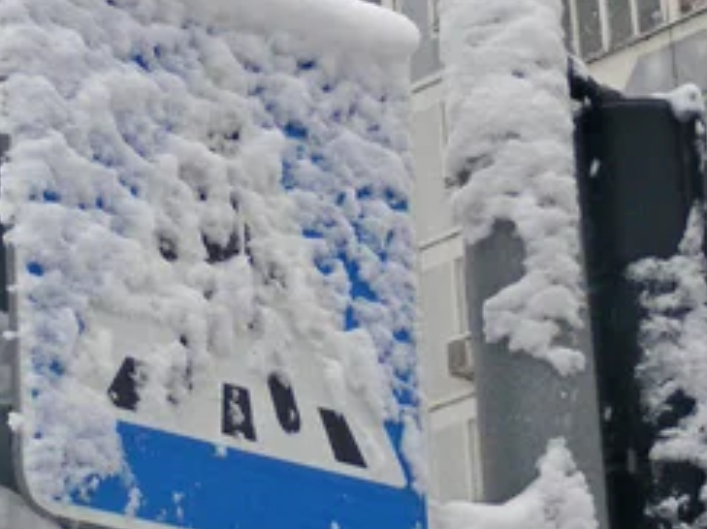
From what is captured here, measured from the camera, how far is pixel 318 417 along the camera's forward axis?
431 cm

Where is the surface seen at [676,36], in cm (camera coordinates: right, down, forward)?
(405, -287, 4045)

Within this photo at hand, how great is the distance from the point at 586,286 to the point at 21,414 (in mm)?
1082

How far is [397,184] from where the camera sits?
4586 millimetres

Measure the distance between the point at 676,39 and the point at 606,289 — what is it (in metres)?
35.8

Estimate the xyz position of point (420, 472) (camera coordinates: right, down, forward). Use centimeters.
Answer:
(9, 29, 442)

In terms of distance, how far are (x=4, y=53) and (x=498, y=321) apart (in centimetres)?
85

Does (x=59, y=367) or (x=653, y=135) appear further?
(x=653, y=135)

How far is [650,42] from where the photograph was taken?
4078 cm

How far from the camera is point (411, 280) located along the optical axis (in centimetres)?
455

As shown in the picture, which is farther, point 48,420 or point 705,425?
point 705,425

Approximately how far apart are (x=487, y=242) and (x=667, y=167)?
19.8 inches

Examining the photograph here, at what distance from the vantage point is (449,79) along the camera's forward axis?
4.76m

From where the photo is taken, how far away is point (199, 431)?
13.5 feet

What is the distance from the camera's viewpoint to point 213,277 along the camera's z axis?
4.22 meters

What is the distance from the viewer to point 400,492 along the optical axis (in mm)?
4376

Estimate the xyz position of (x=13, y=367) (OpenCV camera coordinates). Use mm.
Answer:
(-421, 128, 3962)

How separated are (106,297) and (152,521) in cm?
29

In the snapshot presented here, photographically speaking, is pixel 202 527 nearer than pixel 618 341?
Yes

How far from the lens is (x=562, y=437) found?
177 inches

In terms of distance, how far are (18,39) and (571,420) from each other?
99cm
